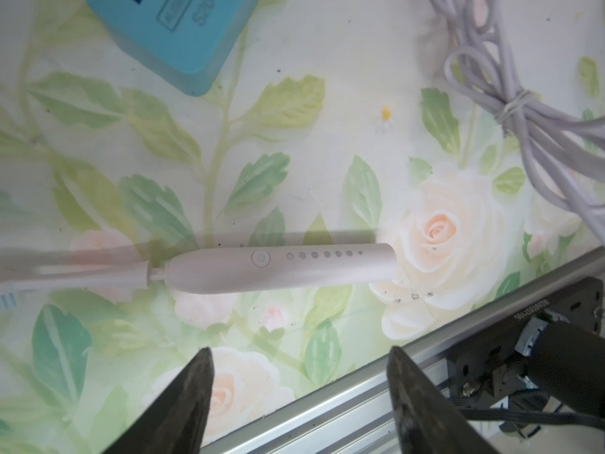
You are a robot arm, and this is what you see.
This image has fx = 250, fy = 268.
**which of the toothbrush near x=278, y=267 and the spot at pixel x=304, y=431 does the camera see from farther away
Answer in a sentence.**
Looking at the toothbrush near x=278, y=267 and the spot at pixel x=304, y=431, the one further back is the spot at pixel x=304, y=431.

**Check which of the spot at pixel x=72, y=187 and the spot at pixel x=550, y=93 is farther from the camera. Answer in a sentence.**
Between the spot at pixel x=72, y=187 and the spot at pixel x=550, y=93, the one lying at greater depth is the spot at pixel x=550, y=93.

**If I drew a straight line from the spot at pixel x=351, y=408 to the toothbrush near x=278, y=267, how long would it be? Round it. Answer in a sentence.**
The spot at pixel x=351, y=408 and the toothbrush near x=278, y=267 sit about 6in from each other.

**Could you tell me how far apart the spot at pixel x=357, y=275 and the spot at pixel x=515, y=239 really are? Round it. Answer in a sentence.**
The estimated distance from the spot at pixel x=515, y=239 to the spot at pixel x=357, y=275 is 7in.

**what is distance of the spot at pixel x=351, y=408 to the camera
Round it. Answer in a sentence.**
The camera's distance to the spot at pixel x=351, y=408 comes out to 8in.

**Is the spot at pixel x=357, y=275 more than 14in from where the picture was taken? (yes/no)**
no

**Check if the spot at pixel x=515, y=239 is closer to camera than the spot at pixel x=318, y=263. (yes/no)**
no

